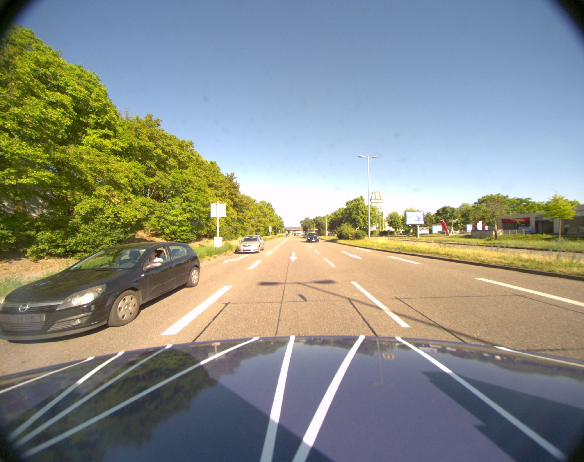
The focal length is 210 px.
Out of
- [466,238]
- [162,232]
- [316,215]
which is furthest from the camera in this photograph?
[316,215]

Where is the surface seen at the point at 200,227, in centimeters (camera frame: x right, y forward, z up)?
(-1030, 2284, 68)

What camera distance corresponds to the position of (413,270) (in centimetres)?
836

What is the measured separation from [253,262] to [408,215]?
40189mm

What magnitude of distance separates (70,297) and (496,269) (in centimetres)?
1194

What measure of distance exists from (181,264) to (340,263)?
7.55m

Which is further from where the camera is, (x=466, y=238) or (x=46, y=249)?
(x=466, y=238)

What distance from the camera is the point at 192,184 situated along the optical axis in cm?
1831

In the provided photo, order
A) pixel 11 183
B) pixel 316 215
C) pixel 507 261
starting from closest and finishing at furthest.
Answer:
pixel 11 183 < pixel 507 261 < pixel 316 215

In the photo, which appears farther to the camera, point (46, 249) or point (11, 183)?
point (46, 249)

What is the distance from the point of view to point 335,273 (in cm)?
817

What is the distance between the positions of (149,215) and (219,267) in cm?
654

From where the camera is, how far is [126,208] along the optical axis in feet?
39.6

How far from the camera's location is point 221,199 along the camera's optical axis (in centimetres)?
2876

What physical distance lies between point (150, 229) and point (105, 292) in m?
15.6

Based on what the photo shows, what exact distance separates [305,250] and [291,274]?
10725 mm

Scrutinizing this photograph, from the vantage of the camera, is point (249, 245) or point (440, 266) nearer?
point (440, 266)

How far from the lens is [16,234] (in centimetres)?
750

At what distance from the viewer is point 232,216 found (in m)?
29.7

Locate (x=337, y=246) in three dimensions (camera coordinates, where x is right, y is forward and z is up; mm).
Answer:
(4612, 21493, -1433)

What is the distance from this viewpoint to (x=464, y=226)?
2112 inches

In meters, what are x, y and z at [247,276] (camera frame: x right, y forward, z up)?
(-1.83, 8.33, -1.74)

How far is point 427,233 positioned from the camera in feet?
174
